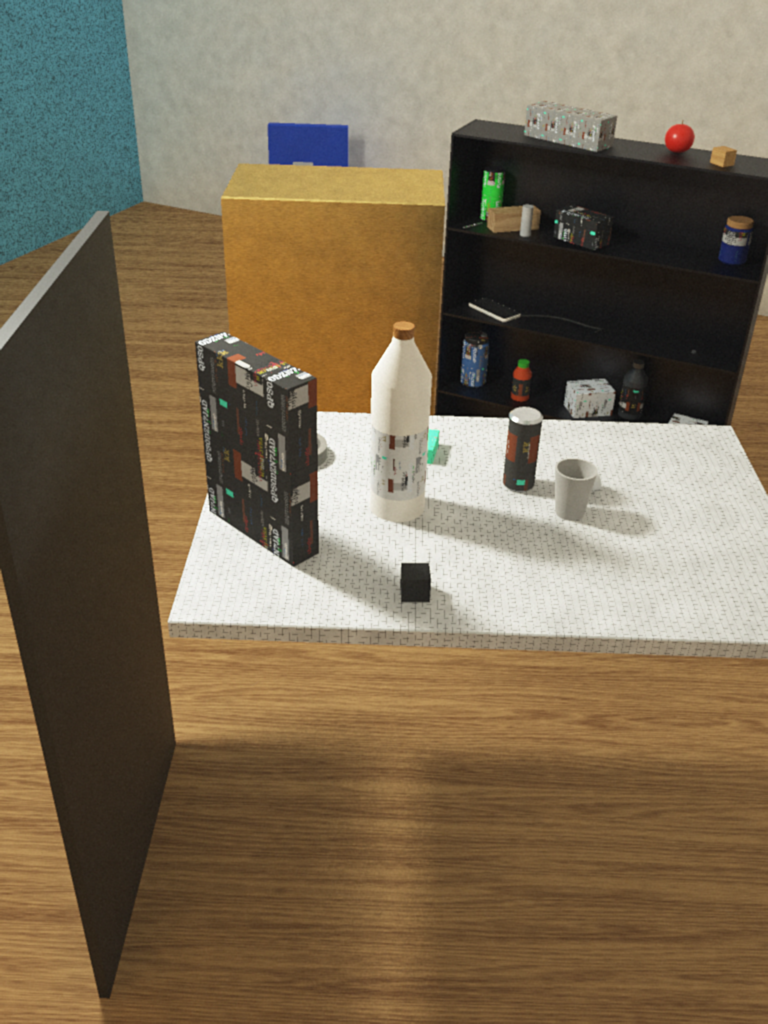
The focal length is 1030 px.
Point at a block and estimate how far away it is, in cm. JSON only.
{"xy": [415, 582], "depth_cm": 142.5}
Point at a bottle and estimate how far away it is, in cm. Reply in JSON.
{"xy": [399, 429], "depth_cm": 151.6}
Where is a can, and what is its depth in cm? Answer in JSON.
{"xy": [522, 449], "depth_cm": 163.9}
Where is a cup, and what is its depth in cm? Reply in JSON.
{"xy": [573, 487], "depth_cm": 158.0}
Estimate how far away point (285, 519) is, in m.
1.468
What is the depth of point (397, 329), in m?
1.462
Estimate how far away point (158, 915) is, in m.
2.040
